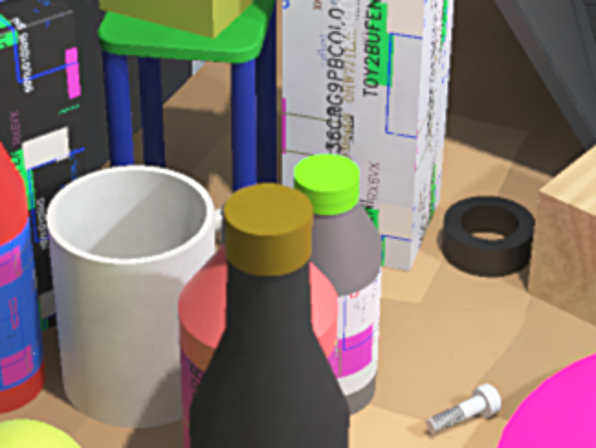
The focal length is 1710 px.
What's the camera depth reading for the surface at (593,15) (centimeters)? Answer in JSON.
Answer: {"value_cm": 113.5}
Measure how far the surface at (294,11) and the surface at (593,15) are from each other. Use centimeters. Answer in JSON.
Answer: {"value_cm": 34.1}
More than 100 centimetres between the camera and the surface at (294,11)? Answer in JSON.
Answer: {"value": false}
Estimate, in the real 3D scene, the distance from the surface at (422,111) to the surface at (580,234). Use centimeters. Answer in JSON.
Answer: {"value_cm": 10.2}
